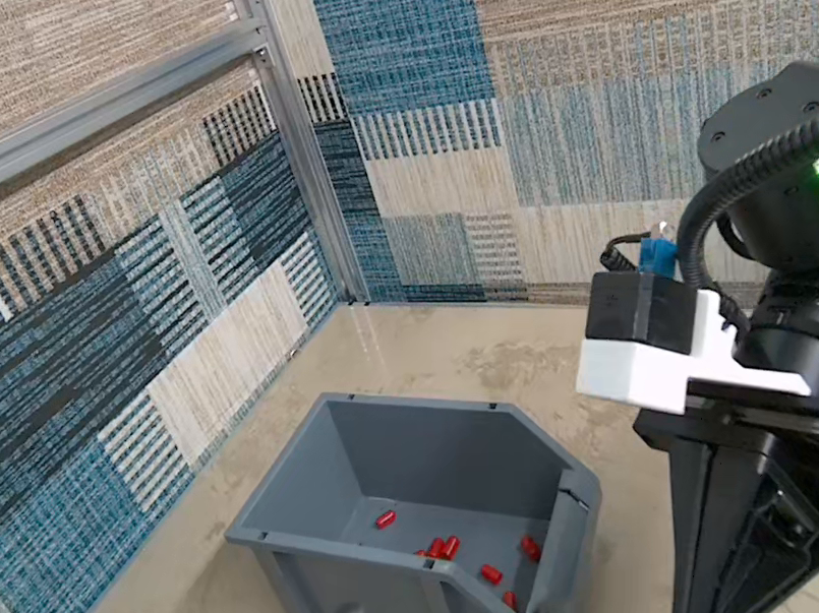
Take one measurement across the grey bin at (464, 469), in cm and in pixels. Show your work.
Actual span ≈ 25.9 cm
Opposite edges: (260, 486), (585, 568)
Apparent span = sqrt((585 - 260)^2 + (568 - 486)^2) = 335 px
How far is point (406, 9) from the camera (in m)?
0.81
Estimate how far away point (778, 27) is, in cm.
66.6
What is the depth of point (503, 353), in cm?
81.2
